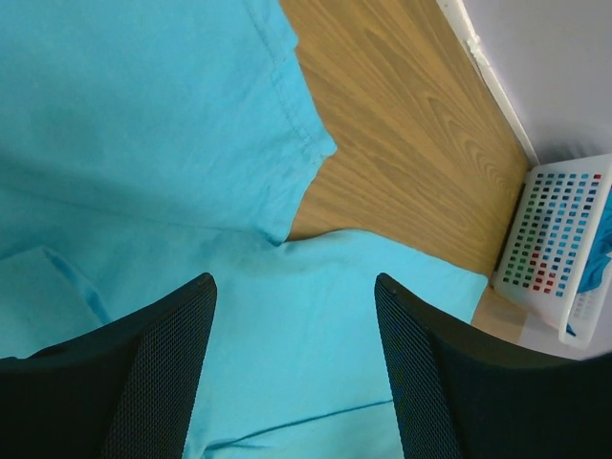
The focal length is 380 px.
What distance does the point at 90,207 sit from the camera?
159 mm

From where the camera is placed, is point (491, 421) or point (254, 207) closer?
point (491, 421)

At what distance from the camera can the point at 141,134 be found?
166 millimetres

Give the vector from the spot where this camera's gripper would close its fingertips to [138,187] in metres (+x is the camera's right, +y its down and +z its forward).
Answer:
(-0.072, -0.040, 0.021)

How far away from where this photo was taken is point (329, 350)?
0.985 ft

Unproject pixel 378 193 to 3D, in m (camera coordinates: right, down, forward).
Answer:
(0.056, -0.032, 0.301)

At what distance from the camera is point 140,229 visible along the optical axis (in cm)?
17.5

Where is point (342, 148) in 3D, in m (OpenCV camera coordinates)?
(0.024, -0.060, 0.261)

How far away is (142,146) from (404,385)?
0.145 meters

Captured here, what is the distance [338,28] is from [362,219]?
135 millimetres

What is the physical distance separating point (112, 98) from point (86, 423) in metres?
0.134

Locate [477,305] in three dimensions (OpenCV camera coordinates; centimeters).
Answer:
(23.6, 10.0, 52.0)

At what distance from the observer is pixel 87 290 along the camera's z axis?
16.4 centimetres

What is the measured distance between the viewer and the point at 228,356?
229 mm

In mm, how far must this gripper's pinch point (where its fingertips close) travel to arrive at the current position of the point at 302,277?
111

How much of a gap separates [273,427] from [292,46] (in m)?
0.257

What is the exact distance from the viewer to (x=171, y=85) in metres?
0.170

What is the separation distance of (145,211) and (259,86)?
0.089 meters

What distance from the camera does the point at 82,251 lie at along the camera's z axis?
0.160 metres

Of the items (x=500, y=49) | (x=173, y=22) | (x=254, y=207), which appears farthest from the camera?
(x=500, y=49)

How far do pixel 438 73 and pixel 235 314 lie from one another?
264mm

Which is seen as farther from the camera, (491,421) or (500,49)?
(500,49)

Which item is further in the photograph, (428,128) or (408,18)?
(428,128)

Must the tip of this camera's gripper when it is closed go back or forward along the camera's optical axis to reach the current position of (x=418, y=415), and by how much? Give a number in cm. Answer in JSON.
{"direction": "back", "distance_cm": 5.8}

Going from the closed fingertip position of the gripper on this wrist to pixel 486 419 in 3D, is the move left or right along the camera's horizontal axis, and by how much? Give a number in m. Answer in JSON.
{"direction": "right", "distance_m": 0.034}

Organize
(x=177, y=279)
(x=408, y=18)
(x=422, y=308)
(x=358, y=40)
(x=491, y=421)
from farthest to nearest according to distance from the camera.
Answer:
(x=408, y=18), (x=358, y=40), (x=177, y=279), (x=422, y=308), (x=491, y=421)

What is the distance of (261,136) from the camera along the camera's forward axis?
21.0cm
